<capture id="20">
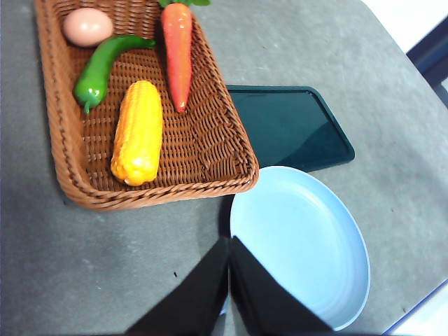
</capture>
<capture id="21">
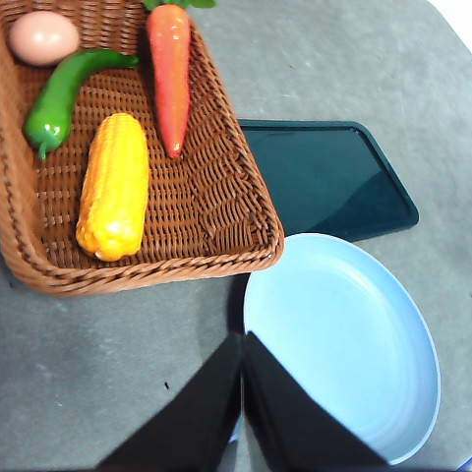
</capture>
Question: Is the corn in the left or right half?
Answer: left

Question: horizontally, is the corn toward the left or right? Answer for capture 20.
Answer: left

